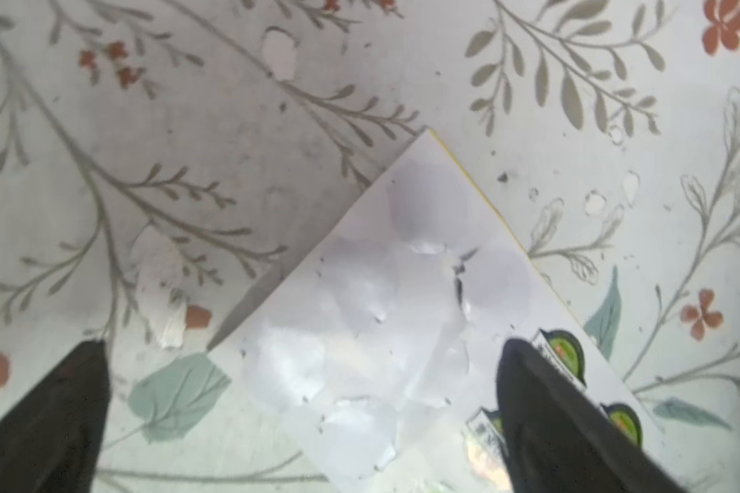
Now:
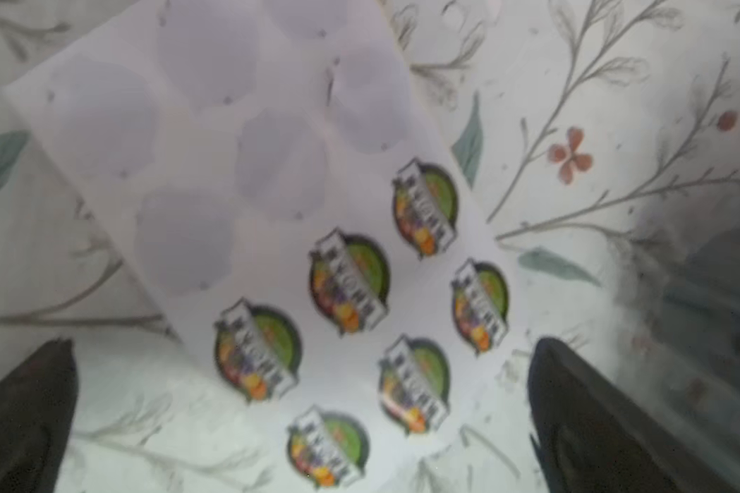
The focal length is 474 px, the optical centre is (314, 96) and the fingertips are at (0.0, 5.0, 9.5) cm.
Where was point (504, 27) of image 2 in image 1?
[640, 207]
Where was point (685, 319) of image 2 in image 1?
out of view
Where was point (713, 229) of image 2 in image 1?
out of view
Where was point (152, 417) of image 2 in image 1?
out of view
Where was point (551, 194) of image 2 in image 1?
[683, 350]
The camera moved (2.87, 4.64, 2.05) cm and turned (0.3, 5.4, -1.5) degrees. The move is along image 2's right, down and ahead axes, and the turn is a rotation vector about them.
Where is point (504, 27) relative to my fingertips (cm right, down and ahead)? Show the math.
Same point in image 1: (640, 207)
Lens distortion: small
Without the rotation = (640, 207) rotated by (-0.3, -5.4, 1.5) degrees = (576, 211)
Parallax in y = 211 - 27 = 184 px
Pixels from centre = 211 - 96 = 115 px
Depth = (focal length × move down - pixels from centre × move ahead) / parallax = (474 × 4.64 - 115 × 2.05) / 184 = (2199.36 - 235.75) / 184 = 1963.61 / 184 = 10.7 cm
Right of the camera = (x - centre x) × depth / focal length = (504 - 314) × 10.7 / 474 = 4.3 cm
Down from the camera = (y - centre y) × depth / focal length = (27 - 96) × 10.7 / 474 = -1.6 cm
Offset = (right, down, depth) - fingertips = (4.3, -1.6, 10.7) - (0.0, 5.0, 9.5) = (4.3, -6.6, 1.2) cm
Between the fingers? no
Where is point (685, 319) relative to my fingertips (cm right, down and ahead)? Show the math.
Same point in image 1: out of view, so can't triangulate
Depth ≈ 12.4 cm
Right of the camera ≈ 9.8 cm
Down from the camera ≈ 5.5 cm
Offset = (right, down, depth) - fingertips = (9.8, 5.5, 12.4) - (0.0, 5.0, 9.5) = (9.8, 0.5, 2.9) cm
Between the fingers? no
